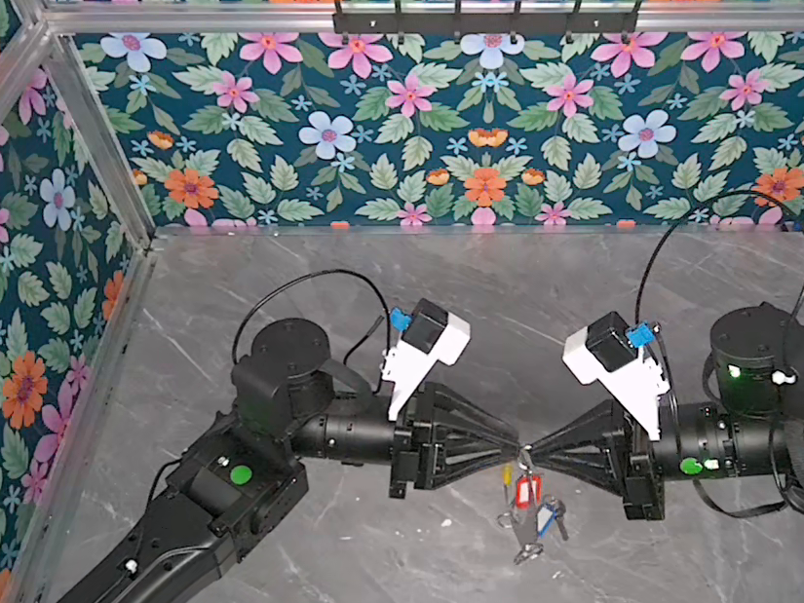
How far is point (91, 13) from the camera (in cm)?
95.5
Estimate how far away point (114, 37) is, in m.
0.98
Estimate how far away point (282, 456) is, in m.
0.54
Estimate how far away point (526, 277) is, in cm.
118.4
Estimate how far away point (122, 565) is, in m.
0.47
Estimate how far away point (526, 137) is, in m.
1.13
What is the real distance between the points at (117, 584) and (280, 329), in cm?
19.8
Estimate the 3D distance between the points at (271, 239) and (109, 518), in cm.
51.3
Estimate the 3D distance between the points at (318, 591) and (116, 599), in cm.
43.9
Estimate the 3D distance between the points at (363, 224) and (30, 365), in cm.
55.4
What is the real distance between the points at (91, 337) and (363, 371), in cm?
74.5
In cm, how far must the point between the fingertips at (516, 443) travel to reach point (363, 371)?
14.0
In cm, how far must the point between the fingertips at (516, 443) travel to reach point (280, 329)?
21.3
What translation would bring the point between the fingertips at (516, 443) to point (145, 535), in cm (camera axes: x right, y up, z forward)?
-26.2, -4.1, -10.2
